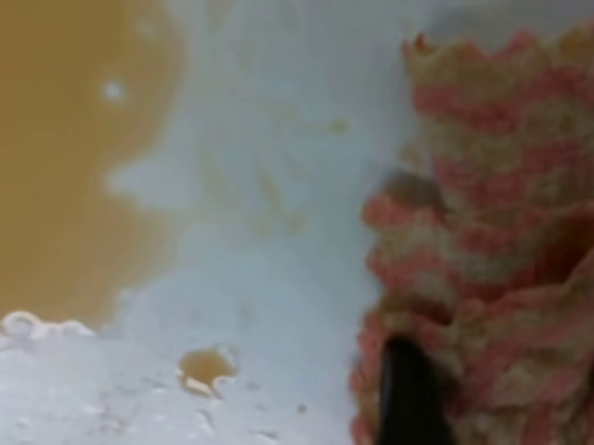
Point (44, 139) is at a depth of 12 cm.
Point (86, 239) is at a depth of 13 cm.
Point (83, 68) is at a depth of 11 cm.
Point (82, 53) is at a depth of 11 cm.
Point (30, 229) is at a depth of 13 cm.
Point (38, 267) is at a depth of 13 cm.
